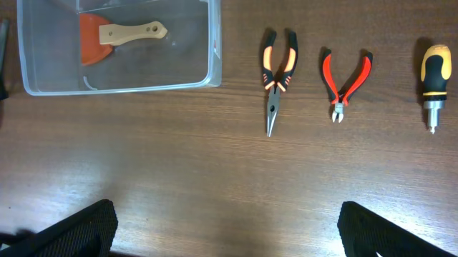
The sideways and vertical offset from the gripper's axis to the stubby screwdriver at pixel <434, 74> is 28 cm right and 1 cm up.
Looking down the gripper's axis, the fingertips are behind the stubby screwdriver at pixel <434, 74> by 24 cm.
